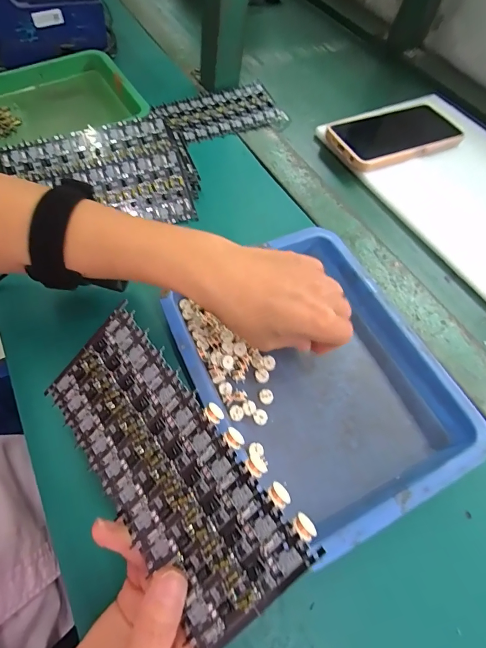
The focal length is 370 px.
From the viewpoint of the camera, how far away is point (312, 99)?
564 mm

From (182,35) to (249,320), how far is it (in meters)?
0.547

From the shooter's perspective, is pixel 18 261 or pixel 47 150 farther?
pixel 47 150

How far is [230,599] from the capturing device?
0.177m

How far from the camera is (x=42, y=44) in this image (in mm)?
451

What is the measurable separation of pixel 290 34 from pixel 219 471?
771 mm

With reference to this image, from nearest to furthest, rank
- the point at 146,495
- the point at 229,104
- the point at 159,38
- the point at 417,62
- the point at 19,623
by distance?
the point at 146,495 < the point at 19,623 < the point at 229,104 < the point at 159,38 < the point at 417,62

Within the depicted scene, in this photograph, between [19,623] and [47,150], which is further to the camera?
[47,150]

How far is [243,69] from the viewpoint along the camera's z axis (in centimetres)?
54.3

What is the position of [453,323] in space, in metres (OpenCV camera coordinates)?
(0.184, -0.002, 0.345)

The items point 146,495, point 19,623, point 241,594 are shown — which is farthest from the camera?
point 19,623

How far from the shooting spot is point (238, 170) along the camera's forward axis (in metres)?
0.432

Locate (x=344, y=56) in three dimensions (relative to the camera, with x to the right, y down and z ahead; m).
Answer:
(0.170, -0.449, 0.603)

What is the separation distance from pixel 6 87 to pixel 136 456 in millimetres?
498

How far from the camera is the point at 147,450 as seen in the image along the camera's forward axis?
0.669 feet

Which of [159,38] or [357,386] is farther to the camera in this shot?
[159,38]

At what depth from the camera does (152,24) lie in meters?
0.529

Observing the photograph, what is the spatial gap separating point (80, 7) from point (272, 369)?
52.8 centimetres

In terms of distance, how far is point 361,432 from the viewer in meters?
0.289

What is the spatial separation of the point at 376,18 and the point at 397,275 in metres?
0.711

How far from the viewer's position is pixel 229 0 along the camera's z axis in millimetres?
393

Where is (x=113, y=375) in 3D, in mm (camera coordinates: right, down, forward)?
(-77, 30, 219)

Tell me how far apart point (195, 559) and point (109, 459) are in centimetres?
6.8
